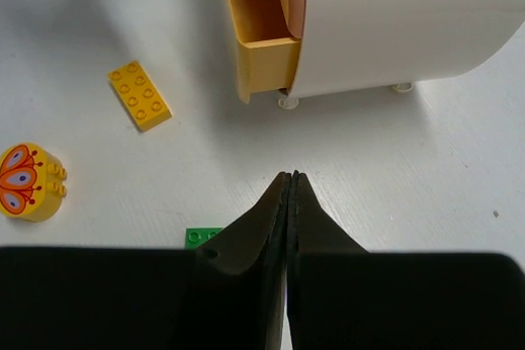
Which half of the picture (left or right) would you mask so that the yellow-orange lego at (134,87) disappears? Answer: left
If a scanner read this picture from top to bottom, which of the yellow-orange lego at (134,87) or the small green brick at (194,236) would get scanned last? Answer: the small green brick
